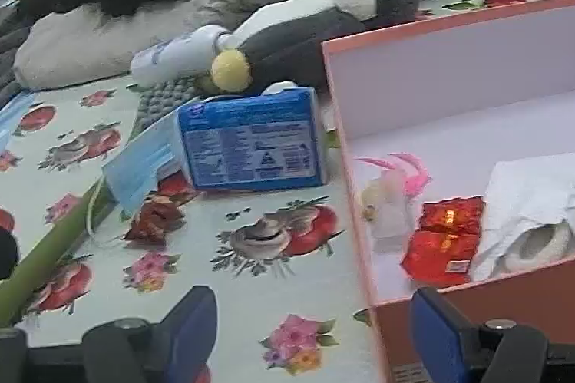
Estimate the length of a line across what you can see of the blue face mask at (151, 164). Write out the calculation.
Real size ≈ 5.4 cm
Endpoints: (129, 141), (163, 177)
Size in pixels = sqrt((163 - 129)^2 + (177 - 141)^2) = 50 px
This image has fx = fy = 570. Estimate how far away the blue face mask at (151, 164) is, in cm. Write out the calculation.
Distance = focal length * real size / size in pixels = 570 * 5.4 / 50 = 61.6 cm
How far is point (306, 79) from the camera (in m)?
0.658
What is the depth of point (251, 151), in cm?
56.0
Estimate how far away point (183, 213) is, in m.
0.576
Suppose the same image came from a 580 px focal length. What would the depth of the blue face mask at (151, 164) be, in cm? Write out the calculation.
Distance = focal length * real size / size in pixels = 580 * 5.4 / 50 = 62.6 cm
